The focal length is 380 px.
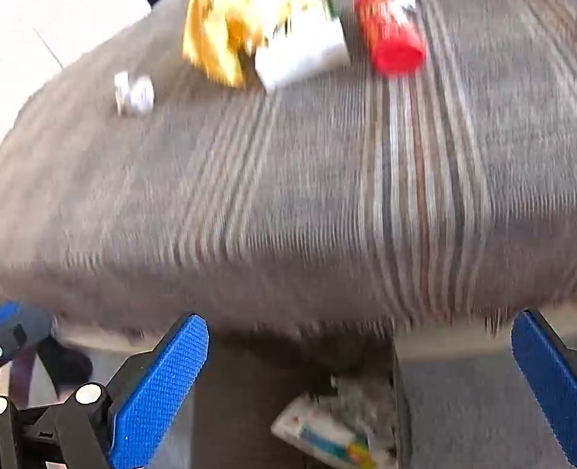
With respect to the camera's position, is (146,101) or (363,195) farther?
(146,101)

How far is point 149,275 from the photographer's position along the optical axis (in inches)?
9.22

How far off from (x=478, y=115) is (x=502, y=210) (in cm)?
6.1

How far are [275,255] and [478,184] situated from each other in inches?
4.14

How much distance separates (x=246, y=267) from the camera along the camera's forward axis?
0.676 ft

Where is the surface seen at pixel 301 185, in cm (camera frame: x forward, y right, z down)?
(19.9, 0.7, -2.6)

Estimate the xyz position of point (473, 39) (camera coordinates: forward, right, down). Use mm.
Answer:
(209, 121, -133)

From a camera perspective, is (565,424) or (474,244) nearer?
(565,424)

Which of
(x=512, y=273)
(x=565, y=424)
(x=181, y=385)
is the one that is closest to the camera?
(x=565, y=424)

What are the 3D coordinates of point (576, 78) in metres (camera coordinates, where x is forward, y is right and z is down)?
(0.158, 0.164, -0.090)

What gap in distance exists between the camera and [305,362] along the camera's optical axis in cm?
45.6

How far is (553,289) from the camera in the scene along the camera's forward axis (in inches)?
7.79

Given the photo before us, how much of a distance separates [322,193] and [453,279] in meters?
0.089

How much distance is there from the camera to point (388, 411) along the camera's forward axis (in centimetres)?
40.8

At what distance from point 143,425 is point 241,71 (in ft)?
0.840

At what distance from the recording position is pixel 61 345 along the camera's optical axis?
740 millimetres

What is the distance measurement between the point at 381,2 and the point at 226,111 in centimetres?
13.9

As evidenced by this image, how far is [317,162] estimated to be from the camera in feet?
0.667

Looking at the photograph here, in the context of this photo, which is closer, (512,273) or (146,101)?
(512,273)

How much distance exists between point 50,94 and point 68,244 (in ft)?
1.817

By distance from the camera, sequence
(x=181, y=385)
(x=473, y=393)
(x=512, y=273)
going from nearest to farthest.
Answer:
(x=181, y=385)
(x=512, y=273)
(x=473, y=393)

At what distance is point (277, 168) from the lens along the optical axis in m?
0.214

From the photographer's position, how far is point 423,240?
0.538ft
